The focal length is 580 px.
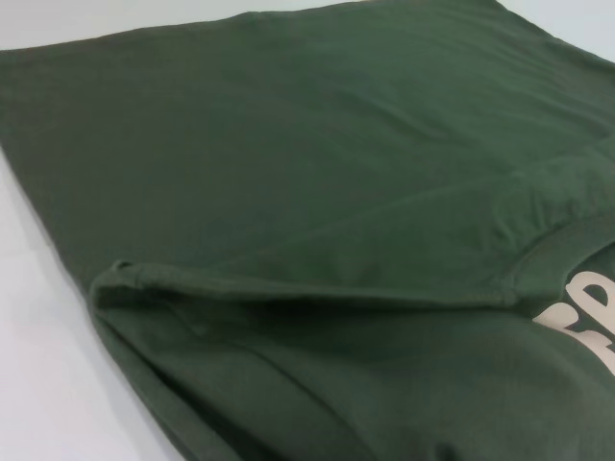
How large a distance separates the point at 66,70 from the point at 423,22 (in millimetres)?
317

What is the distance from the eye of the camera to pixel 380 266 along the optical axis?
29.2 cm

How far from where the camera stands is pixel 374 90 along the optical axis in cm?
43.0

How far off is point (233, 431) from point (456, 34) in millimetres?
435

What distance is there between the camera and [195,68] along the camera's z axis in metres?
0.417

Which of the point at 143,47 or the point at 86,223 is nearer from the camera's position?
the point at 86,223

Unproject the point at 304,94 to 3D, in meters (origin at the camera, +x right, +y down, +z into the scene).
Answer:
(0.002, -0.098, 0.411)

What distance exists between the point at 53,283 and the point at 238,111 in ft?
0.574

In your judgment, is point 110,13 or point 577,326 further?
point 110,13

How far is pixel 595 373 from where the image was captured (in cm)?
25.7

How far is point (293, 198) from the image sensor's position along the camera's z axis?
1.066 ft

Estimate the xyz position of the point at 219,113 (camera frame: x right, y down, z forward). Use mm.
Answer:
(-53, -78, 379)

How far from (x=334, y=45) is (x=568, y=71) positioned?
0.202 m

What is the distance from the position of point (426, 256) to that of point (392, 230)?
2.3cm

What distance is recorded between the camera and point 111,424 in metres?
0.216

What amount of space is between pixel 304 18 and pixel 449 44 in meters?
0.127

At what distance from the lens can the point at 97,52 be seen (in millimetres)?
417

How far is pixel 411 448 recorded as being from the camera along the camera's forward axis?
0.217 m

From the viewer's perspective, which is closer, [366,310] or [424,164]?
[366,310]

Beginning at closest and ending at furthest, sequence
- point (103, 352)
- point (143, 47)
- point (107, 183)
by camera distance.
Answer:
point (103, 352) < point (107, 183) < point (143, 47)

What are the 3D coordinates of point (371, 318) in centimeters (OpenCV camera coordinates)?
(3.1, 3.8, 26.0)

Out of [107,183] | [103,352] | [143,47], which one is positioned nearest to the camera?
[103,352]

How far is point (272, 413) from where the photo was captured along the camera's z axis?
8.67 inches
